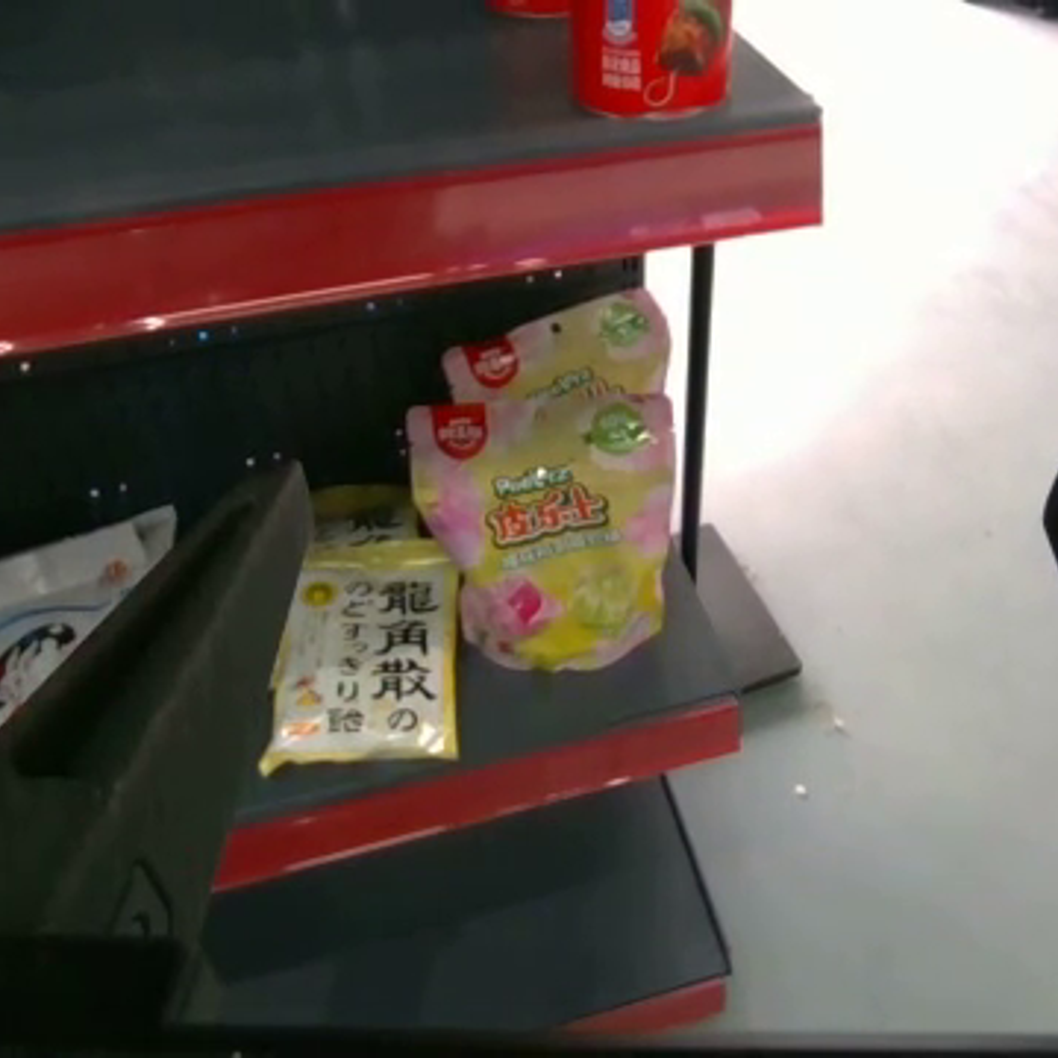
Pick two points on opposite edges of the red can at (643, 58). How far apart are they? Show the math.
True span ~ 6.2 cm
Endpoints: (571, 58), (727, 58)
Span in pixels = 727 - 571 = 156 px
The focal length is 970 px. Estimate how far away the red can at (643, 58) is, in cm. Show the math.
Depth = focal length * true span / span in pixels = 970 * 6.2 / 156 = 38.6 cm
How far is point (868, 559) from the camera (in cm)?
160.6
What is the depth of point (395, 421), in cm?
82.4
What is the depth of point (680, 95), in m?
0.38
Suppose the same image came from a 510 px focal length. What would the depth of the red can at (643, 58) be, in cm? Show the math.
Depth = focal length * true span / span in pixels = 510 * 6.2 / 156 = 20.3 cm
